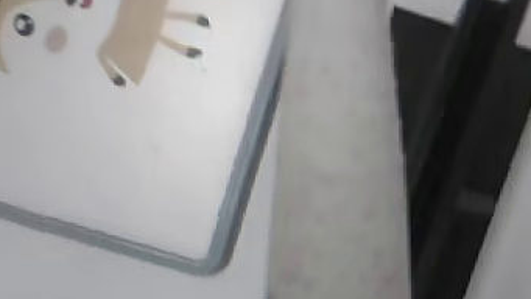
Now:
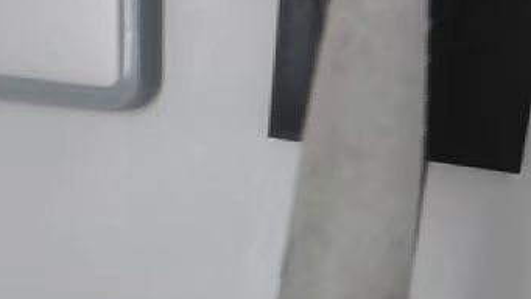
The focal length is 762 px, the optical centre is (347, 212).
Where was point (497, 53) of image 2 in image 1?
[438, 285]
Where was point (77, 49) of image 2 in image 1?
[178, 234]
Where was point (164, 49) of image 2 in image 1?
[232, 243]
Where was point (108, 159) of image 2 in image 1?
out of view
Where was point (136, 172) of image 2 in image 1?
out of view
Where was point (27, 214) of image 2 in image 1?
out of view
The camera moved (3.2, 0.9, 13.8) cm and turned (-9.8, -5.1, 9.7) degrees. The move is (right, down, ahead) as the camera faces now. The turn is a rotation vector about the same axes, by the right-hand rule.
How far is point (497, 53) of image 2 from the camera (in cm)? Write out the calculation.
Same point in image 1: (438, 285)
Lens distortion: small
Without the rotation = (438, 285) rotated by (9.8, 5.1, -9.7) degrees = (508, 133)
Shift in y = 133 - 53 = 80 px
Pixels from centre = 133 - 212 = -79 px
Depth = (focal length * move down - pixels from centre * move ahead) / shift = (762 * 0.9 - (-79) * 13.8) / 80 = (685.8 - (-1090.2)) / 80 = 1776 / 80 = 22.2 cm
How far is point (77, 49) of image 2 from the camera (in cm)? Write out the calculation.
Same point in image 1: (178, 234)
Lens distortion: small
Without the rotation = (178, 234) rotated by (9.8, 5.1, -9.7) degrees = (242, 127)
Shift in x = 242 - 77 = 165 px
Pixels from centre = 242 - 347 = -105 px
Depth = (focal length * move right - pixels from centre * move ahead) / shift = (762 * 3.2 - (-105) * 13.8) / 165 = (2438.4 - (-1449)) / 165 = 3887.4 / 165 = 23.6 cm
